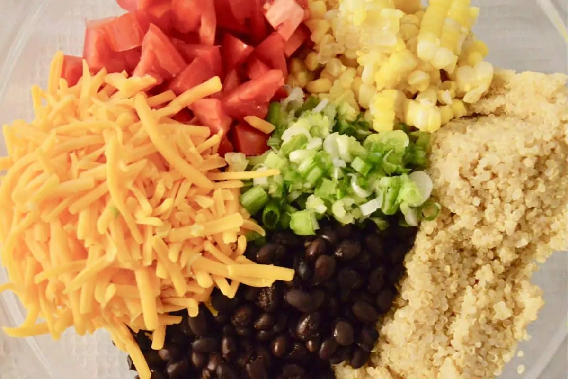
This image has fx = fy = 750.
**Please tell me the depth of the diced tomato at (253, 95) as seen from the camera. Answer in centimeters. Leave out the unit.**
27.4

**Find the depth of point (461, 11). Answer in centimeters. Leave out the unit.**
28.0

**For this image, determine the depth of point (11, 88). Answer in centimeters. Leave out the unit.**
32.1

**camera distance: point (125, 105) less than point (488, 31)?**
yes

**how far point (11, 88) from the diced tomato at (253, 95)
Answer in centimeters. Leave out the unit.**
11.5

